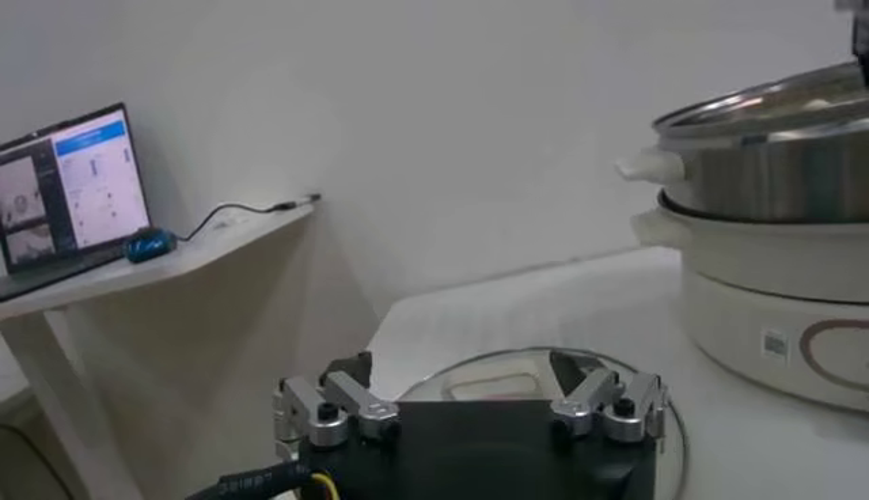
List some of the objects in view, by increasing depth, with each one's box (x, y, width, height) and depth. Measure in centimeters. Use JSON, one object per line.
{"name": "metal steamer pot", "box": [616, 64, 253, 160], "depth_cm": 27.5}
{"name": "white electric cooker", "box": [616, 64, 253, 348], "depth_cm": 30.1}
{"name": "glass lid", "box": [401, 348, 287, 152], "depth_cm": 37.8}
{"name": "glass lid", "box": [654, 64, 215, 72], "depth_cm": 43.7}
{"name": "blue computer mouse", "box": [124, 227, 54, 37], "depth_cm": 57.8}
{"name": "laptop", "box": [0, 103, 149, 199], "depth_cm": 83.0}

